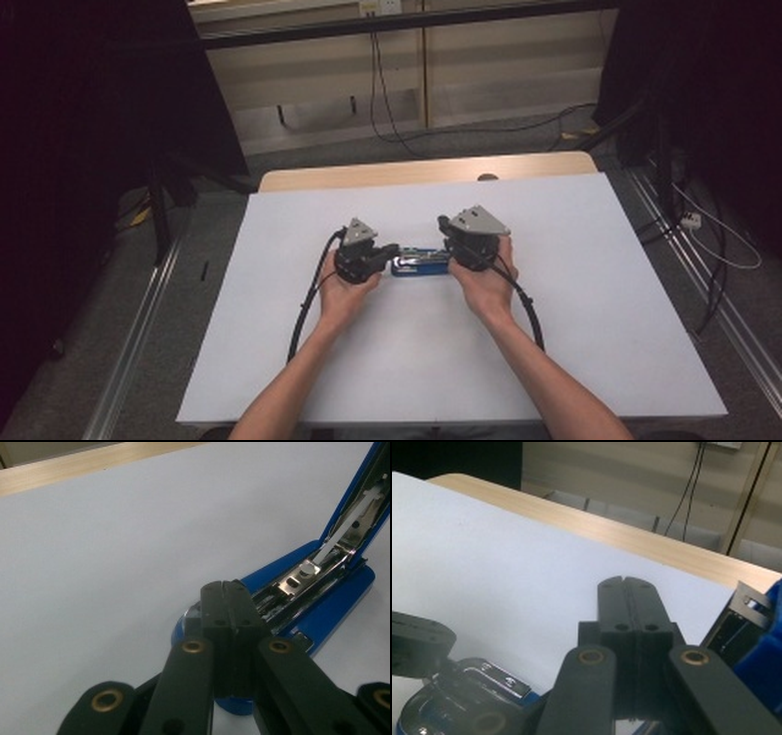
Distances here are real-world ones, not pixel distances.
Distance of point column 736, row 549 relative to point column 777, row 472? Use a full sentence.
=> The estimated distance from point column 736, row 549 to point column 777, row 472 is 13.3 in.
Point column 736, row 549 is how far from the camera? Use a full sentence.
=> The distance between the lens and point column 736, row 549 is 54.2 in.
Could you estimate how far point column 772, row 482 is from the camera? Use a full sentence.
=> From the lens, point column 772, row 482 is about 46.9 in away.
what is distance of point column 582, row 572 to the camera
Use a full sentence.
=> Point column 582, row 572 lies at roughly 11.7 in from the camera.
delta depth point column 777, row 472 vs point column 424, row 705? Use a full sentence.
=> From the camera, point column 777, row 472 is more distant than point column 424, row 705 by 39.6 in.
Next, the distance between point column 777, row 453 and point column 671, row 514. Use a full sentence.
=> The actual distance between point column 777, row 453 and point column 671, row 514 is close to 17.6 in.
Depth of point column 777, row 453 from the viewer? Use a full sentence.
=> From where the picture was taken, point column 777, row 453 is about 44.7 in away.
